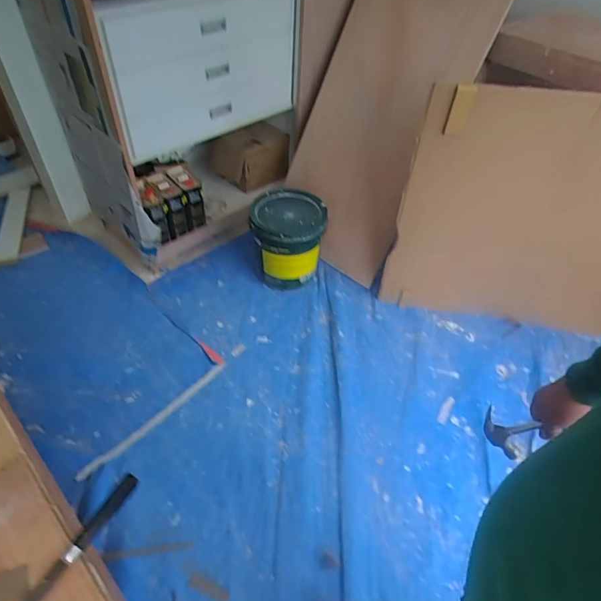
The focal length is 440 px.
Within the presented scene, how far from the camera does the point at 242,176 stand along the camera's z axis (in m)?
2.083

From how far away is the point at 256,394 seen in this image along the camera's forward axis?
4.885 feet

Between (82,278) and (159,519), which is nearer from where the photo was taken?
(159,519)

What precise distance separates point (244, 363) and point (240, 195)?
0.980 m

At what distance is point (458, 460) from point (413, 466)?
0.467 ft

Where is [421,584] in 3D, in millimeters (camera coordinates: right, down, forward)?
(308, 723, 1135)

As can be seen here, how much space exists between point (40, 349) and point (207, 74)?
3.931ft

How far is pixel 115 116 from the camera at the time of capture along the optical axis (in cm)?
138.8

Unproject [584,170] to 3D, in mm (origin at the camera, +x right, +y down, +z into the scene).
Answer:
(807, -369, 1252)

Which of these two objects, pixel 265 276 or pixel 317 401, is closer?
pixel 317 401

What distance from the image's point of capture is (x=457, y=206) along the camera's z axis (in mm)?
1424

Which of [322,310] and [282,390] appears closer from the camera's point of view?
[282,390]

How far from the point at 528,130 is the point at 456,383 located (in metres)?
0.833

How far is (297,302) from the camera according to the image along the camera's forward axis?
176.7 cm

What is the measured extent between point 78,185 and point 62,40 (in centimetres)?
69.8

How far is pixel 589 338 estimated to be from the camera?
166.1 cm

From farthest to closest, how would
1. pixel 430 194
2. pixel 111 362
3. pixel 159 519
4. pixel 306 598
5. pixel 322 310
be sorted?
pixel 322 310, pixel 111 362, pixel 430 194, pixel 159 519, pixel 306 598

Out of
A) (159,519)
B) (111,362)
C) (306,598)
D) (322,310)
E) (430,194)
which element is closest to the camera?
(306,598)

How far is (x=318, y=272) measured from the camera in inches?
72.33

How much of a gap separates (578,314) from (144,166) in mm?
1826

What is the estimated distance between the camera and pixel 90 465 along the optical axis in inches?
50.84

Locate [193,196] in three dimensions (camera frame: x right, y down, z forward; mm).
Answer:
(-453, -442, 1842)

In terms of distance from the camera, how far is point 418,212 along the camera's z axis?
144.3 centimetres
